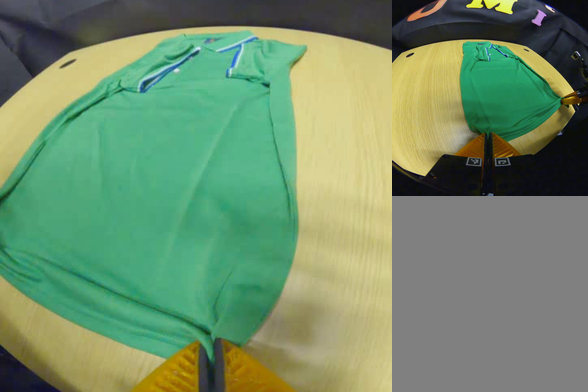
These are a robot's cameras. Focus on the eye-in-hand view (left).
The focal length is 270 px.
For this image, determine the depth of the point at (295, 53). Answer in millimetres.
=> about 340 mm
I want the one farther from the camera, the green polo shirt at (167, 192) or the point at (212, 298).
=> the green polo shirt at (167, 192)
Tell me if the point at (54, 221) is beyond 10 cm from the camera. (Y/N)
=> Y
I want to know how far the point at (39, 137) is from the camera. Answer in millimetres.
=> about 319 mm
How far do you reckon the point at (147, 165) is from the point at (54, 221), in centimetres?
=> about 11.1 cm
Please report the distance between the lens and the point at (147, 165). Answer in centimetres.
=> about 24.3 cm
